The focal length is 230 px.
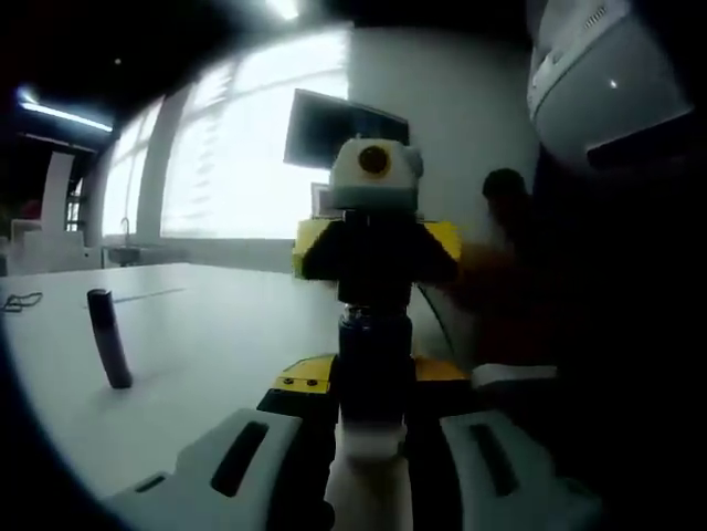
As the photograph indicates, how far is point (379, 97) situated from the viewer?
1206mm

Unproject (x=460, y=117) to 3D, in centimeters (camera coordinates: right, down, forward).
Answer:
(58.1, -80.2, 110.8)

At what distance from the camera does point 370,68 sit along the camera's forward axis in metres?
1.22

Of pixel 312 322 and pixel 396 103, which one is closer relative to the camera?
pixel 312 322

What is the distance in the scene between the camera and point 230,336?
26.2 centimetres

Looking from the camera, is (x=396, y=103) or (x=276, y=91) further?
(x=276, y=91)

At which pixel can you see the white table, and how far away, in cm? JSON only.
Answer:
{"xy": [221, 343], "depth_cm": 23.8}

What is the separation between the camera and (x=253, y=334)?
282 millimetres

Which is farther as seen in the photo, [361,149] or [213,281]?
[213,281]

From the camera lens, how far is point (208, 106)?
59.09 inches

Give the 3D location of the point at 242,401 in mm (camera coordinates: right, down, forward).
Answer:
(-94, 115, 142)

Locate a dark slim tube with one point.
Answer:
[109, 352]

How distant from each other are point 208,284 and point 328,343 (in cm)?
49.6

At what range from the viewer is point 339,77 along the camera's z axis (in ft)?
4.19

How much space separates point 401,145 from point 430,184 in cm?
105.6

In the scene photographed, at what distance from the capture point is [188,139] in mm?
1531

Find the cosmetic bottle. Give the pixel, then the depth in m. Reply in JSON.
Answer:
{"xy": [375, 382], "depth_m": 0.092}

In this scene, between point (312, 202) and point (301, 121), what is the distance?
0.36 m

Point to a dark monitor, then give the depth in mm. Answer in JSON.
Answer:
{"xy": [343, 127], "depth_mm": 925}

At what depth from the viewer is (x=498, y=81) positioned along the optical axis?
3.404 feet

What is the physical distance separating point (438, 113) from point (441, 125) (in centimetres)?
9.0
